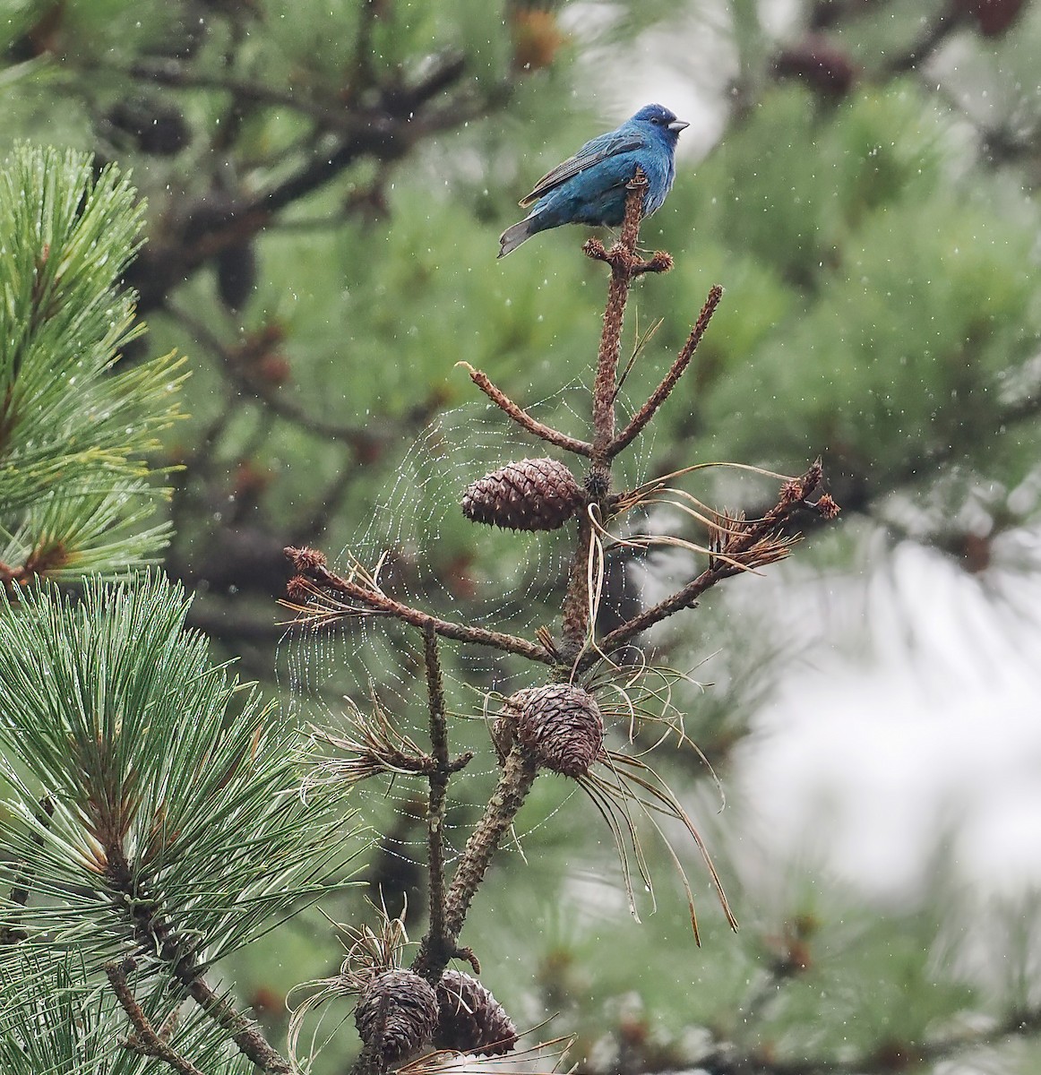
- the twig seen at x=438, y=778 longest visible dimension: 197 mm
- the pine cone seen at x=524, y=495 overall length: 71 mm
- the pine cone seen at x=524, y=495 width across: 41 mm
- the twig seen at x=438, y=778 z distance from camera: 1075 mm
